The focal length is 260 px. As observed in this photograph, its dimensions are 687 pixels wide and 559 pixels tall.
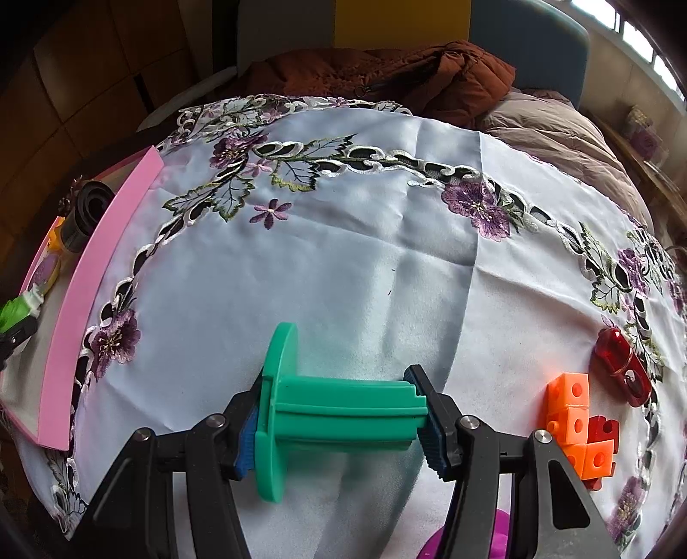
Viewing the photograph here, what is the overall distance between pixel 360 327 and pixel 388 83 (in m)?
0.47

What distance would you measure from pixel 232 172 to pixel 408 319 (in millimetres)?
180

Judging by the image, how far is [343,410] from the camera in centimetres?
8.1

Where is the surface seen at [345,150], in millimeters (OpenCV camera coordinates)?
(3, -124, 193)

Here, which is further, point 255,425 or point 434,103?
point 434,103

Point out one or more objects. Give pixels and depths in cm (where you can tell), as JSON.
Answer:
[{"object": "white embroidered tablecloth", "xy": [344, 258], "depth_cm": 14.4}, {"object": "red toy car", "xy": [621, 366]}, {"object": "teal spool", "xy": [326, 413], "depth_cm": 8.1}]

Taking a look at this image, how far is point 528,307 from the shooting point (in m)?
0.13

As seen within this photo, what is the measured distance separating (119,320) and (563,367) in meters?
0.28

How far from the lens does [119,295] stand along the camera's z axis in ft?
0.46

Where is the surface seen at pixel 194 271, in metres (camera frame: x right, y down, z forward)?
(-0.089, -0.017, 0.141)

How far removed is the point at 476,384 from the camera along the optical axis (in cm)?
11.1

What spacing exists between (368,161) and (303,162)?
52 millimetres

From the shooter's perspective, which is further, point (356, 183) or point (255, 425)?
point (356, 183)

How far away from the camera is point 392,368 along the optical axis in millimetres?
117

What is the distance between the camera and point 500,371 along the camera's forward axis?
4.45 inches

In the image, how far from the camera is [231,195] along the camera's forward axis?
0.17 meters

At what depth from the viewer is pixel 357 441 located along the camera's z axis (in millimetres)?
80

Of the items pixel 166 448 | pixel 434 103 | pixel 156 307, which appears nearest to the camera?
pixel 166 448
